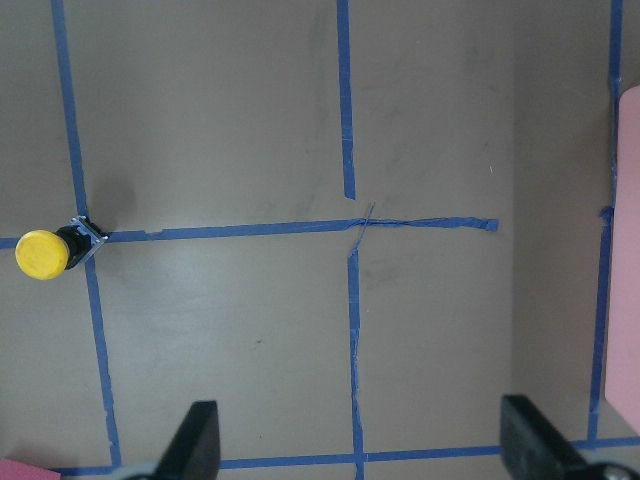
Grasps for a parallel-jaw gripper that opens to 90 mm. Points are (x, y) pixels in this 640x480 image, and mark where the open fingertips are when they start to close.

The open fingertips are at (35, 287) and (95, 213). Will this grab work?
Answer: Yes

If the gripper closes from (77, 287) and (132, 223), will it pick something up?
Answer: No

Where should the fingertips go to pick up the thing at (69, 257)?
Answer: [[45, 213], [76, 281]]

